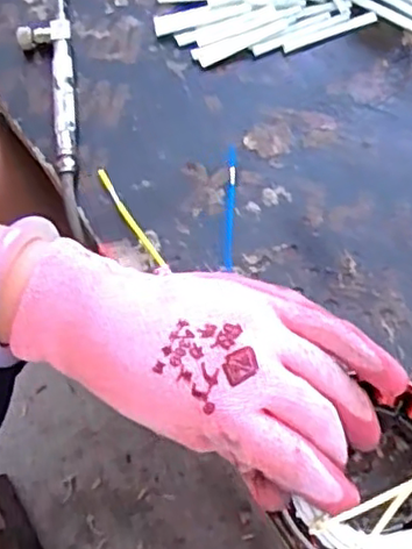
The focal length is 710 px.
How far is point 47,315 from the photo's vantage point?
30.6 centimetres

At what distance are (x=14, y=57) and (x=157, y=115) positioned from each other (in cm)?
10.0

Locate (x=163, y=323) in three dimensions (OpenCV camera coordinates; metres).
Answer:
(-0.017, 0.020, 0.298)

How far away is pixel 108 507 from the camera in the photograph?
2.957ft

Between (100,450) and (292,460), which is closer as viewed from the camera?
(292,460)

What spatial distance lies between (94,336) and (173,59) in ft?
0.70

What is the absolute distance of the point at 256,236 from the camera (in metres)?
0.40

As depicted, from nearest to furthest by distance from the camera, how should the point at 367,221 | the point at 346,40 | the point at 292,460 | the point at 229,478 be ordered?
the point at 292,460 → the point at 367,221 → the point at 346,40 → the point at 229,478

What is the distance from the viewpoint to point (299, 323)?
0.30 m

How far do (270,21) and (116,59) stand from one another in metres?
0.10

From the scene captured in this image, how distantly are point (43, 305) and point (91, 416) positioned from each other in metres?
0.66

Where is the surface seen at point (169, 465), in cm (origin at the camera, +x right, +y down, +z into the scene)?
(-4.5, 23.9, 90.8)

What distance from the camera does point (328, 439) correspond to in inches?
11.84

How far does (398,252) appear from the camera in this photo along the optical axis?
1.288ft

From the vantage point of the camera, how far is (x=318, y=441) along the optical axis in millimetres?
299

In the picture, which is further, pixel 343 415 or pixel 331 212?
pixel 331 212

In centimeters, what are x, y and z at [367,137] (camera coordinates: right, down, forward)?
(9.6, -8.1, 41.6)

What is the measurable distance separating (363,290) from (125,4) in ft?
0.79

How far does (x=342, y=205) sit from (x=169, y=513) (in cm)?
60.4

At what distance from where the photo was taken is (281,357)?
29.2 centimetres

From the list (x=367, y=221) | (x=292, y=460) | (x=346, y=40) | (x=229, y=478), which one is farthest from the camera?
(x=229, y=478)

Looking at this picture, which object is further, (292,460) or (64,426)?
(64,426)

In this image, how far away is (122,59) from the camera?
44.2 cm
